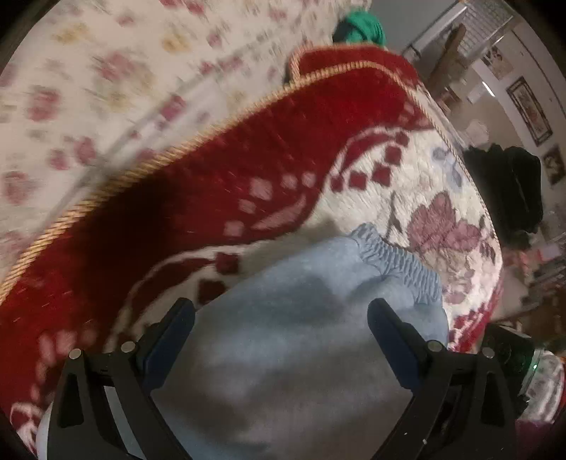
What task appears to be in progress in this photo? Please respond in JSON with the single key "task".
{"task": "handling a garment laid on a bed or similar soft surface, possibly to fold or arrange it"}
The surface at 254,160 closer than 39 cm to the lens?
Yep
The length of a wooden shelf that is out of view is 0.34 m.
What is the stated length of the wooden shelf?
0.34 m
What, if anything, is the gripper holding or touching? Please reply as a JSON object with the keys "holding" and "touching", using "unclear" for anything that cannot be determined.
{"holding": "nothing visible between the fingertips", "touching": "unclear"}
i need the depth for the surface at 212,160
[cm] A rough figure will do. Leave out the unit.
20
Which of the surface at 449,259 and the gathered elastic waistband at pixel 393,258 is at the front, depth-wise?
gathered elastic waistband at pixel 393,258
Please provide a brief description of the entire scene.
Two dark gripper fingers extend into the lower part of a wide-angle view, above a piece of grey fabric. The fabric lies on a soft covering patterned in deep red and cream with floral motifs. Other items and part of the surroundings are visible at the upper right, where the view is distorted and less distinct.
